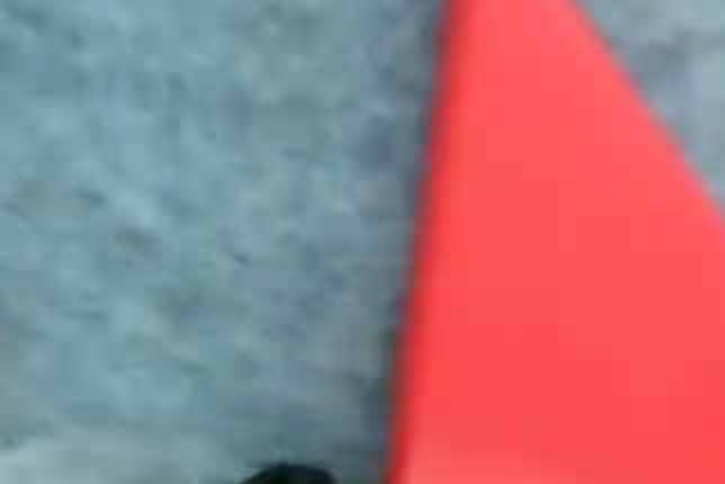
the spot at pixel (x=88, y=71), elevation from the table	0.0 inches
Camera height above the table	3.4 inches
